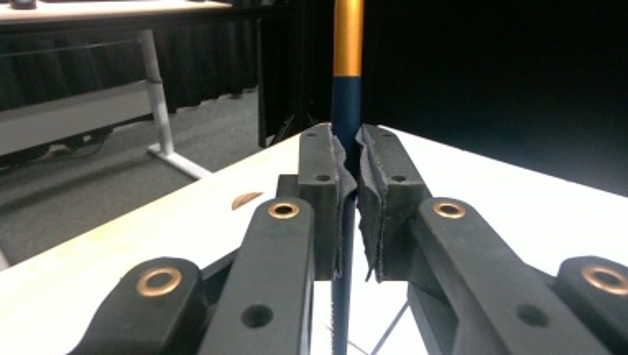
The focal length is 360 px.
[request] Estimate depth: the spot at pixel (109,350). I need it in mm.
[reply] 48 mm
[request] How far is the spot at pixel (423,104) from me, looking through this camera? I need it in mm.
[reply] 1002 mm
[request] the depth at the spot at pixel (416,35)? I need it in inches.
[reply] 38 in
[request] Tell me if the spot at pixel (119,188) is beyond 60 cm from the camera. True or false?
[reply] true
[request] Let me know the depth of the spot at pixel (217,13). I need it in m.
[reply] 1.08 m
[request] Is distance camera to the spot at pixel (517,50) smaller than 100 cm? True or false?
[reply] true
